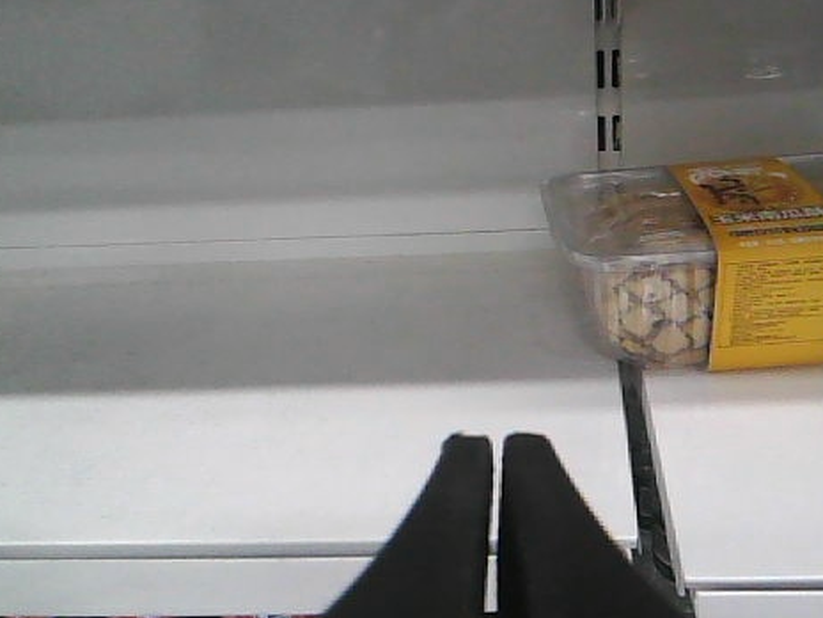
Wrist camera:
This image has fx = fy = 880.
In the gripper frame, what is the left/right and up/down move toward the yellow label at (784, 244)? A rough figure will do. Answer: right 16 cm, down 9 cm
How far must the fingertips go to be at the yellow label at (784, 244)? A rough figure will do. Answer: 40 cm
